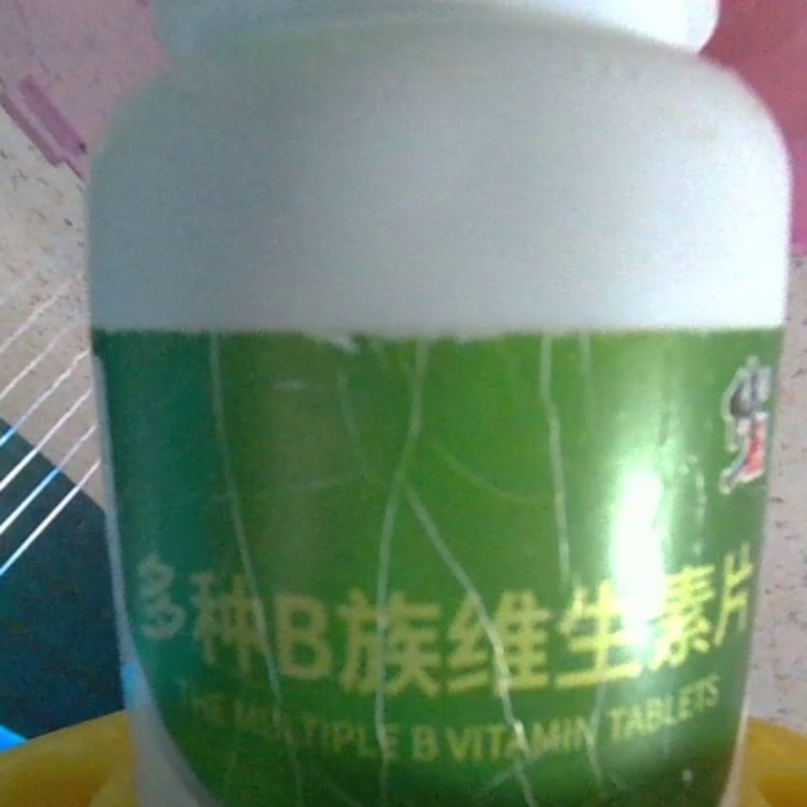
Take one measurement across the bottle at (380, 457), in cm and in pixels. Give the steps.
Actual span ≈ 4.9 cm
Endpoints: (107, 457), (765, 457)
Span in the image = 765 - 107 = 658 px
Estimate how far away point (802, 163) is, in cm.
8.9
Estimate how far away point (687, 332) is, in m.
0.050
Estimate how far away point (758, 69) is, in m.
0.083
